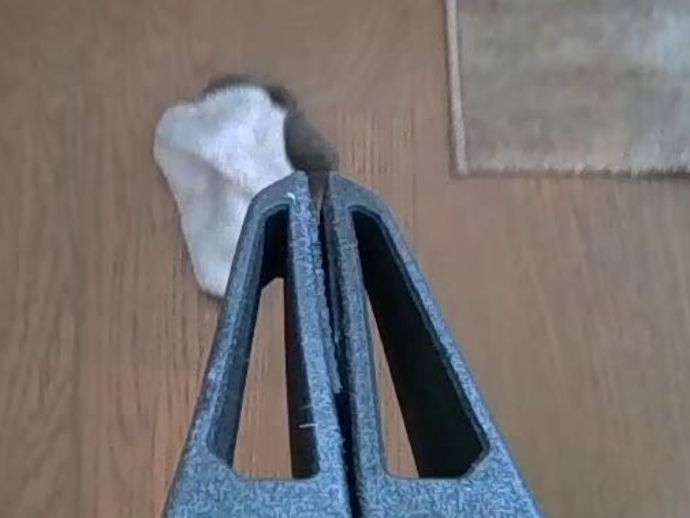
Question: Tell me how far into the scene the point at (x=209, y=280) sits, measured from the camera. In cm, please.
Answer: 64.7 cm

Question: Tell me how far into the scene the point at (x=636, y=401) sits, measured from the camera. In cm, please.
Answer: 68.1 cm

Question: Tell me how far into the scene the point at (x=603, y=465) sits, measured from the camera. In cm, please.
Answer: 67.1 cm

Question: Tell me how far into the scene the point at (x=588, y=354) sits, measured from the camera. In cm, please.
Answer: 68.4 cm

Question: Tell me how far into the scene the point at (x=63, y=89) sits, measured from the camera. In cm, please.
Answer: 67.1 cm

